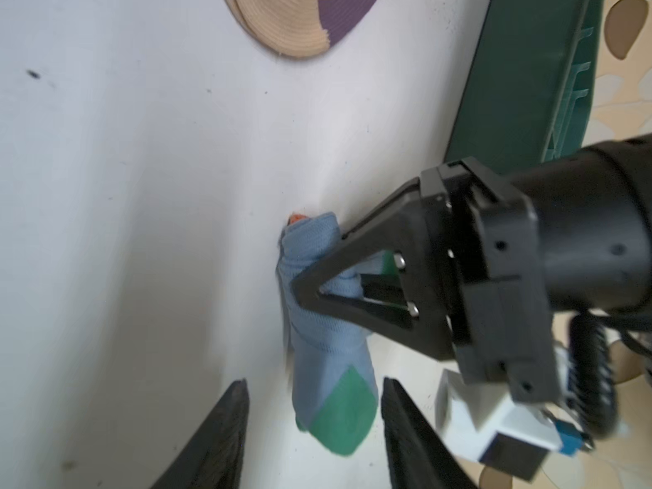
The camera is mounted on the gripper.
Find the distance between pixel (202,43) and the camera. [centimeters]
Roughly 10.8 centimeters from the viewpoint.

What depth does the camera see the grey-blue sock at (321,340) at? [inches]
6.0 inches, roughly.

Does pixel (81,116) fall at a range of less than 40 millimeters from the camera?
no

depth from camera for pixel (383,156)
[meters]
Its depth is about 0.214 meters.

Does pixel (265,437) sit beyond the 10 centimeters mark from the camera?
yes

